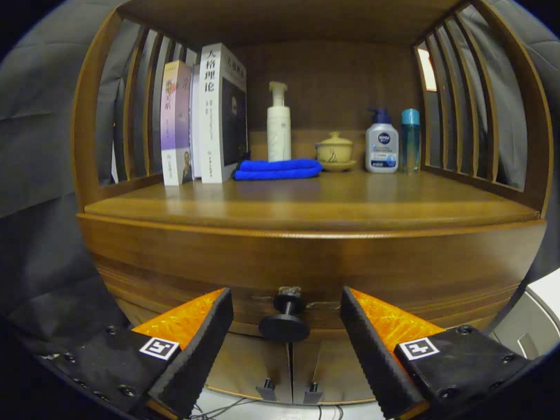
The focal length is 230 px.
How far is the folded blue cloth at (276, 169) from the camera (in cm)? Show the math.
Physical span ≈ 13.5 cm
Edges: (235, 171), (322, 168)
Span in the image = √((322 − 235)² + (171 − 168)²) = 87 px
Distance = focal length × physical span ÷ span in the image = 230 × 13.5 ÷ 87 = 35.7 cm
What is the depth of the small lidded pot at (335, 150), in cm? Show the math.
Physical span ≈ 6.9 cm
Edges: (316, 154), (353, 150)
Span in the image = √((353 − 316)² + (154 − 150)²) = 37 px
Distance = focal length × physical span ÷ span in the image = 230 × 6.9 ÷ 37 = 42.9 cm
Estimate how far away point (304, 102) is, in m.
0.462
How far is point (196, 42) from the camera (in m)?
0.364
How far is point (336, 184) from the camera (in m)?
0.298
